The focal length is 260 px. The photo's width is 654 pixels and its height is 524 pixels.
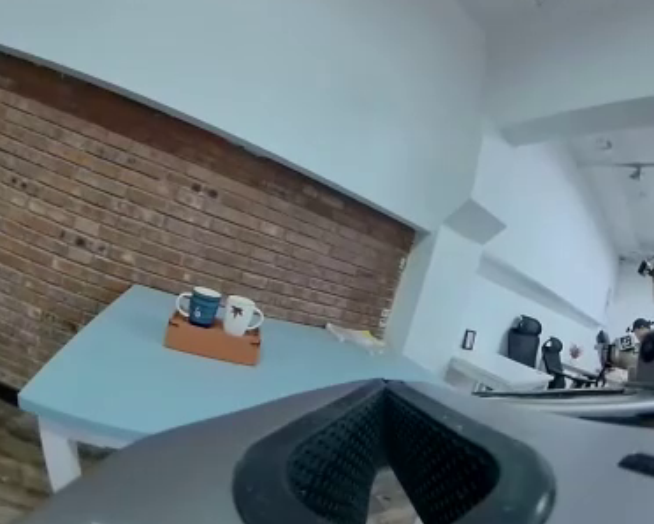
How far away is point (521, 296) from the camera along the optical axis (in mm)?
2028

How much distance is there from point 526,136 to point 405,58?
2.690 ft

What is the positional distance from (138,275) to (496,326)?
7.870 feet

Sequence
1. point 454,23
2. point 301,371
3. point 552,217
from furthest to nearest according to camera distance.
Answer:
point 552,217
point 454,23
point 301,371

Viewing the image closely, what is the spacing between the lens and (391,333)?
1397 millimetres

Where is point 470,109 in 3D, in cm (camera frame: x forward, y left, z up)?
(133.9, -85.1, 95.1)

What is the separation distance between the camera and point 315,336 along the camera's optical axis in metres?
1.134

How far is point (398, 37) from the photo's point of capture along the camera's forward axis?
1.107 meters

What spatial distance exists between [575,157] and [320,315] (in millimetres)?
3067

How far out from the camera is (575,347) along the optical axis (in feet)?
7.433

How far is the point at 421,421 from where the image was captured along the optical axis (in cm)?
8.2

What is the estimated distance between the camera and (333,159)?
107.6cm

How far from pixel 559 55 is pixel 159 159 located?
2.056 m

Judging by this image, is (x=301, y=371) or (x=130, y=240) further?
(x=130, y=240)

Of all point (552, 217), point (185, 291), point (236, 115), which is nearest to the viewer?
point (236, 115)

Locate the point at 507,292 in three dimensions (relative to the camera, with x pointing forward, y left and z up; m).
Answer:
(1.919, -1.512, -0.274)

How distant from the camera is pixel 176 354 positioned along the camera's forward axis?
24.27 inches

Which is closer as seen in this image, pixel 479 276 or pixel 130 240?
pixel 130 240

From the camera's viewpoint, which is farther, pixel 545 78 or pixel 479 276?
pixel 479 276

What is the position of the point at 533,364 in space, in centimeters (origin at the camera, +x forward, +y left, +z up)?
(196.0, -191.4, -101.2)

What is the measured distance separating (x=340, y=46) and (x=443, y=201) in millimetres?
924

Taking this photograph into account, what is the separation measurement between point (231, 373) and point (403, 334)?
3.098ft

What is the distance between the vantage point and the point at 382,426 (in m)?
0.100
